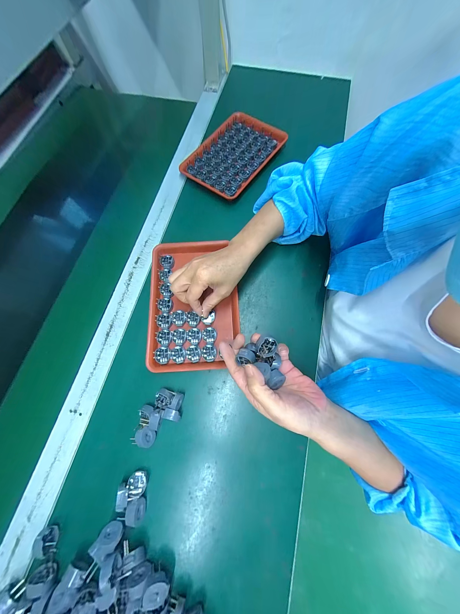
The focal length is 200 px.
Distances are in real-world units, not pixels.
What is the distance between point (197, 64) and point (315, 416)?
0.91 meters

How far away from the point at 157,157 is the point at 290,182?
31.51 inches

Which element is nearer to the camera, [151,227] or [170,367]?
[170,367]

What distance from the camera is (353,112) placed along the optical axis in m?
0.81

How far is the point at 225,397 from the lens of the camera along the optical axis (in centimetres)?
32.9

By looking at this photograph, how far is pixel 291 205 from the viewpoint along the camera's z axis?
32.8cm

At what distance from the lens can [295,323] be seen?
1.195 ft

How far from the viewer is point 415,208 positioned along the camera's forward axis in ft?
0.59

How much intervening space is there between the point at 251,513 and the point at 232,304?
12.43 inches

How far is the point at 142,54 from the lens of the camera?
2.123 ft

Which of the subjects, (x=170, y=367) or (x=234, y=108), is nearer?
(x=170, y=367)

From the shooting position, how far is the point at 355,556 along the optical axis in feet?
2.89

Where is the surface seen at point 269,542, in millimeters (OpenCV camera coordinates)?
(55, 328, 276)

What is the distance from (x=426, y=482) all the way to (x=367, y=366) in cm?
12.0

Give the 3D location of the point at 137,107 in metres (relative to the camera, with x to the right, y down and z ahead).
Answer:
(-0.311, -0.668, 0.663)

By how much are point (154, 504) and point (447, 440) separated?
0.36m

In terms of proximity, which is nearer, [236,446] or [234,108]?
[236,446]

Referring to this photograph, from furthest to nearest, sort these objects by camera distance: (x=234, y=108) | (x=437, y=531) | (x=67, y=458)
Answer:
1. (x=234, y=108)
2. (x=67, y=458)
3. (x=437, y=531)

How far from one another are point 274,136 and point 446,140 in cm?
41.8

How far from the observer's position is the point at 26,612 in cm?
24.1

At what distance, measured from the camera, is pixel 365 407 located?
246 millimetres

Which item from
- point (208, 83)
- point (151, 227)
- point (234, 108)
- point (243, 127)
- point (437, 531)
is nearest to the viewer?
point (437, 531)

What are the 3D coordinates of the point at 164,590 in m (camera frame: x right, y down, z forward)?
(-0.082, 0.355, 0.248)
